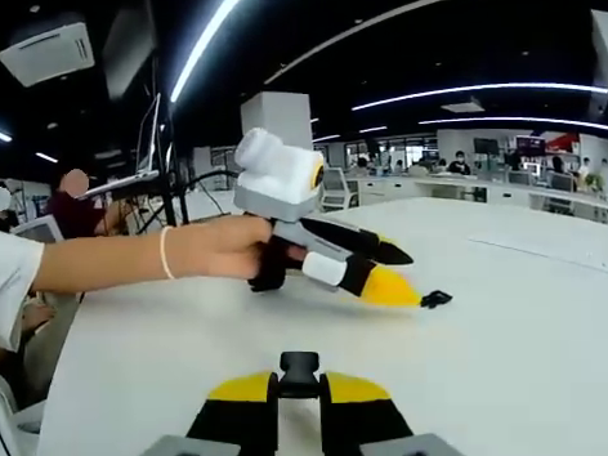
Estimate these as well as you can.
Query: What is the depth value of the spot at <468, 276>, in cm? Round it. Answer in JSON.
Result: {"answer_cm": 28}
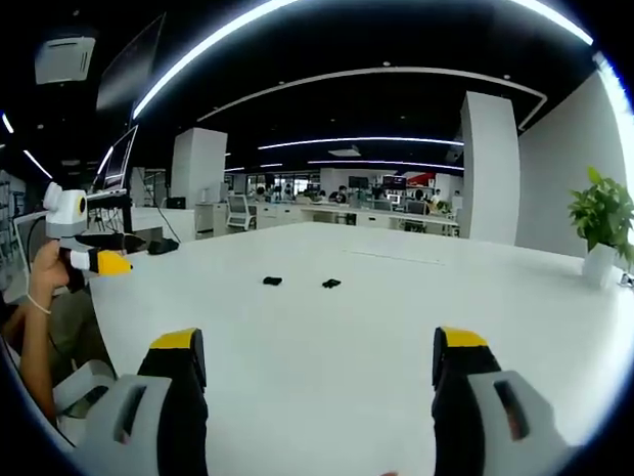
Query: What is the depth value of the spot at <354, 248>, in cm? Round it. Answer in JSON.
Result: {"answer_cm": 65}
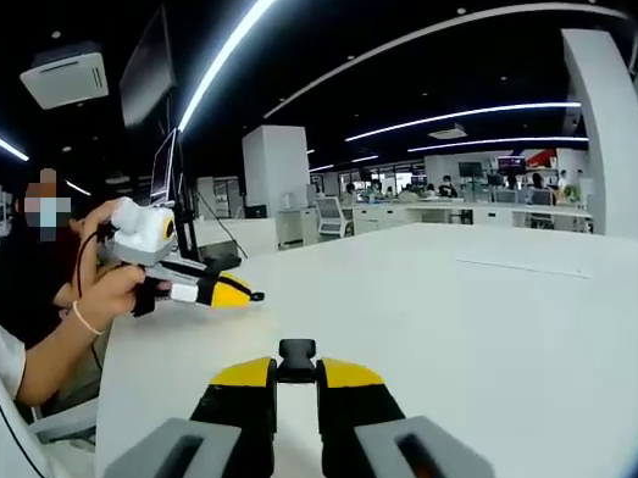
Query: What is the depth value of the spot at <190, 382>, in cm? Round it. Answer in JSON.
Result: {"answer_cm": 17}
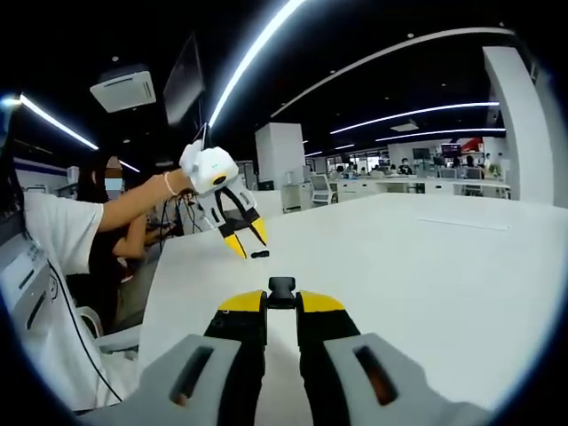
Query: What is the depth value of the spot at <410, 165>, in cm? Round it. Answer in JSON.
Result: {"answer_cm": 479}
